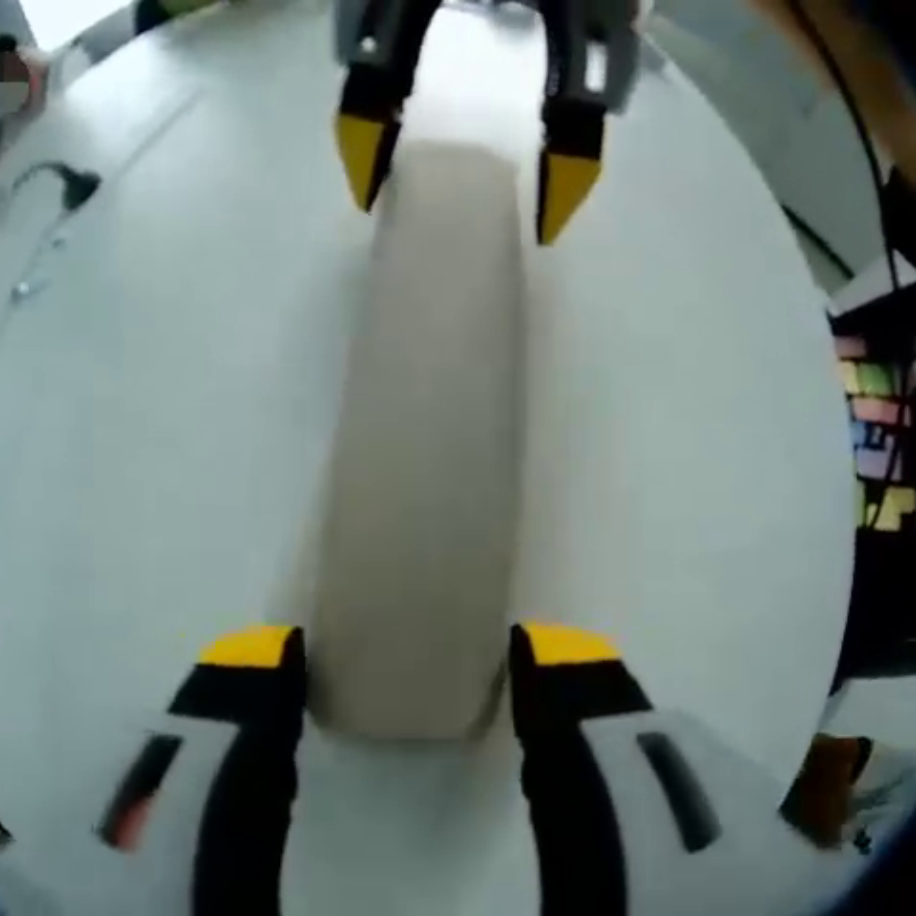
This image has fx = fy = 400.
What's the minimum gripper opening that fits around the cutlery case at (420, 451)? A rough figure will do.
It measures about 5 cm.
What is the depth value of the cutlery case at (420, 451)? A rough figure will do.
It's 11 cm away.
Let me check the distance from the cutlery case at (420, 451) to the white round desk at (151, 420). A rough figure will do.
Roughly 11 cm in a straight line.
